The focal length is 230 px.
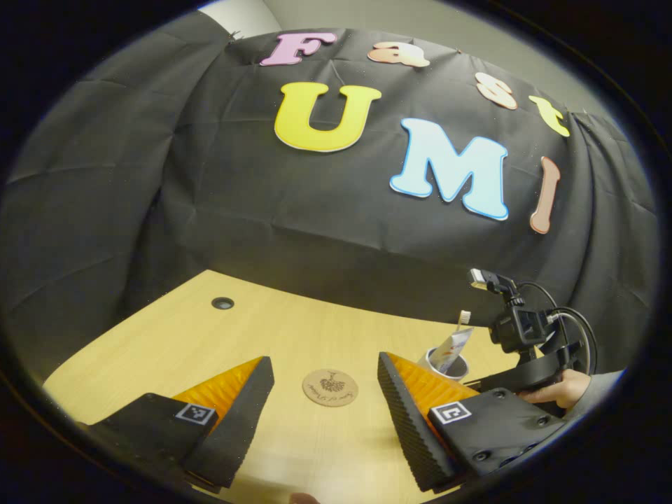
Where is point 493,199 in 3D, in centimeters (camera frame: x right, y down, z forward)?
(54.0, -20.7, 61.1)

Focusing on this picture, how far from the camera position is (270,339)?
430mm

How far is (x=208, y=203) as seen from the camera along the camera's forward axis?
678mm

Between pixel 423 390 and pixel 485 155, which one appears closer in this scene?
pixel 423 390

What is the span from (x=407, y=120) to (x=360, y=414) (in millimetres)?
890

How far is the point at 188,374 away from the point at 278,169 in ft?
2.19

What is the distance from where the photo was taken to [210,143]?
64.2cm

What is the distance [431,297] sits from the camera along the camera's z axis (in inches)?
26.99

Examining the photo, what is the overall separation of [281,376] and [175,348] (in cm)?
20.8

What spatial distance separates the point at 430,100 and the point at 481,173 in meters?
0.35

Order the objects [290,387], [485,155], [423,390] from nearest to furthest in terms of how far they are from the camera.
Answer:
1. [423,390]
2. [290,387]
3. [485,155]

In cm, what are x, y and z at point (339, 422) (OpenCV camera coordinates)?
(1.1, 28.7, 24.2)

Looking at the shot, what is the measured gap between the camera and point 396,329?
59.5 centimetres

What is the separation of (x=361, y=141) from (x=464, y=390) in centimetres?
73.4

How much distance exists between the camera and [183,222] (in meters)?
0.69

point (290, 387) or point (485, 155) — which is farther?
point (485, 155)

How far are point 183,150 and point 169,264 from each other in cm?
52.6

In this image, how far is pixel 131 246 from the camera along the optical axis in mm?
600

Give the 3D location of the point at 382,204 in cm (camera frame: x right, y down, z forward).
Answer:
(14.2, -16.5, 65.9)

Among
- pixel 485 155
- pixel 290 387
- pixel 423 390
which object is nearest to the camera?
pixel 423 390

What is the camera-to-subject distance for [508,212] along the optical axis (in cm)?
61.6

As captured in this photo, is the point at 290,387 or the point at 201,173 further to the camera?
the point at 201,173

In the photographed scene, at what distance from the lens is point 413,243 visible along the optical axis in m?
0.67
